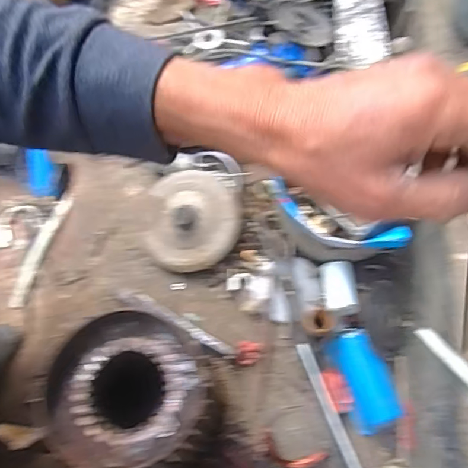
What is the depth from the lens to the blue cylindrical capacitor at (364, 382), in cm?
56.3
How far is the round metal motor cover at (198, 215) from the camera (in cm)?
64.2
